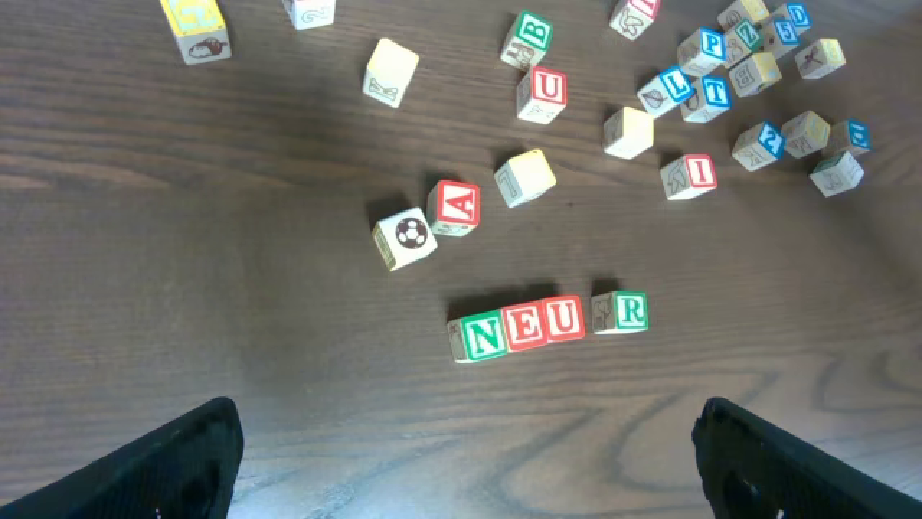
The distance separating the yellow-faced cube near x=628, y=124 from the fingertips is 13.8 in.
